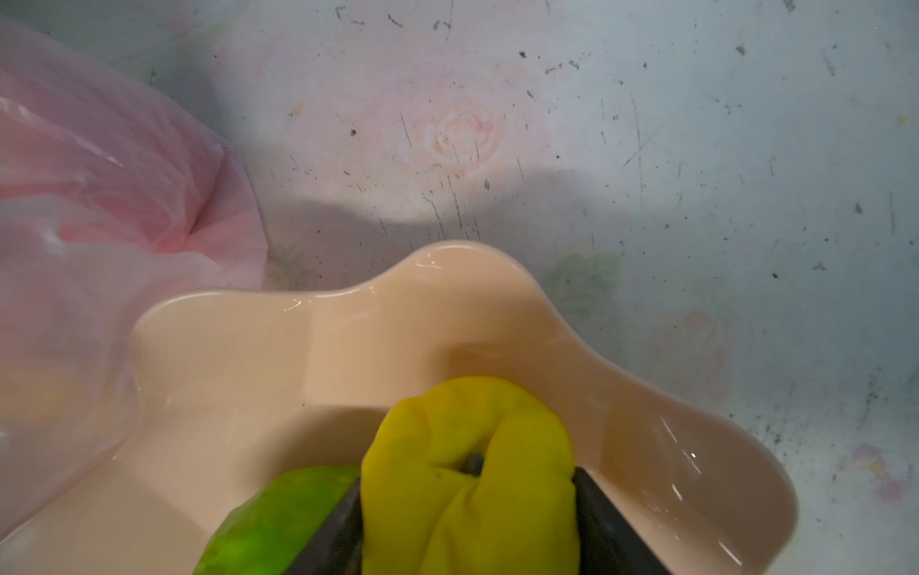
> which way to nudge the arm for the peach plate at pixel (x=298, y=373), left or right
Left.
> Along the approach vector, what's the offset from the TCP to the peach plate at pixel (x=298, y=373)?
About 4cm.
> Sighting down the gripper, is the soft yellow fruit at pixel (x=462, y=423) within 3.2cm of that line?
Yes.
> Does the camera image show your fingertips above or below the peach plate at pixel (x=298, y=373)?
Below.
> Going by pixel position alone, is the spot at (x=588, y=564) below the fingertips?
Yes.
